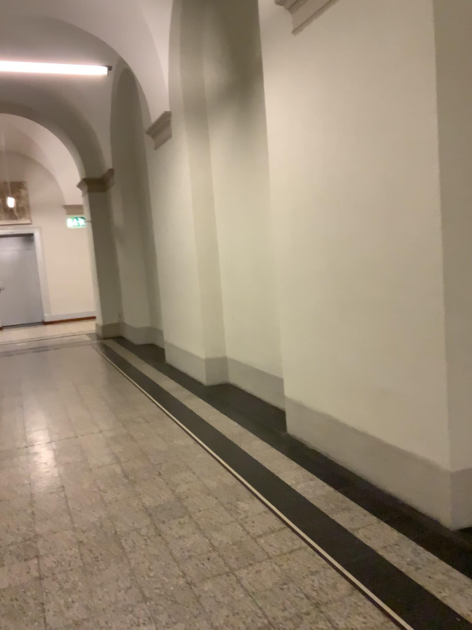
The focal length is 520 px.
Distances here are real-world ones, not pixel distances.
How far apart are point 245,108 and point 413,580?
387cm

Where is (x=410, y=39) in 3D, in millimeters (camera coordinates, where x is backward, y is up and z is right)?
(-2500, 1281, 838)

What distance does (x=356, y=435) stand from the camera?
324 cm

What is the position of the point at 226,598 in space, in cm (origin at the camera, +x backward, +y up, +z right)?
(-219, -121, -4)

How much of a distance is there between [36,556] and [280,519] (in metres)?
1.24

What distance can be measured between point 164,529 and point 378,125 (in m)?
2.40

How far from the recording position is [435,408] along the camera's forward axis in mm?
2572

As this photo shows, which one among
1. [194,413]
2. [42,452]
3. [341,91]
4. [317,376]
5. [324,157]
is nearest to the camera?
[341,91]

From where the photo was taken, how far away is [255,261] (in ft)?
16.3

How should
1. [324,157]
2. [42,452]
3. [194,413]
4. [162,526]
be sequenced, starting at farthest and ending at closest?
1. [194,413]
2. [42,452]
3. [324,157]
4. [162,526]

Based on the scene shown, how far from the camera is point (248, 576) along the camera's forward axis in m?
2.32

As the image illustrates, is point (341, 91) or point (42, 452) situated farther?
point (42, 452)

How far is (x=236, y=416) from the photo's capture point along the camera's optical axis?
459 centimetres

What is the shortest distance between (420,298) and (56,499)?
243 cm

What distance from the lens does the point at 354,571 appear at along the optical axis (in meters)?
2.29

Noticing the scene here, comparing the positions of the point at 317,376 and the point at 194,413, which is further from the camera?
the point at 194,413

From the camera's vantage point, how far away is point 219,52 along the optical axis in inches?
189

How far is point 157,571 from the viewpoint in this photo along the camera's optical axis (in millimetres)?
2402

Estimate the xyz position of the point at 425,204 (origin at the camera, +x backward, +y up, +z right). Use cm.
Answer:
(-249, 49, 91)

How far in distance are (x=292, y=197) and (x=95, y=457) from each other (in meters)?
2.35

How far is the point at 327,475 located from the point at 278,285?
4.78 feet

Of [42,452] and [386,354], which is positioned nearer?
[386,354]

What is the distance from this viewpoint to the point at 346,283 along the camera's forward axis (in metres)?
3.17
